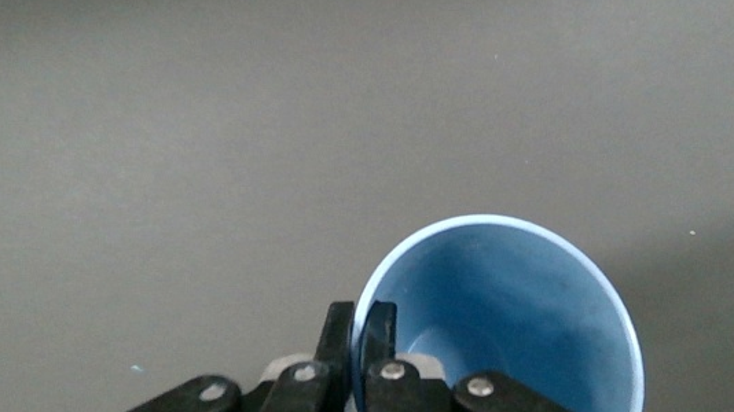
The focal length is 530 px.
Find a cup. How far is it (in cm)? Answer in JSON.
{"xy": [492, 293], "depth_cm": 19.5}
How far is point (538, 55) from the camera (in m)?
0.430
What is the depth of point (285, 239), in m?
0.407
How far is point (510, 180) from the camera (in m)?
0.418
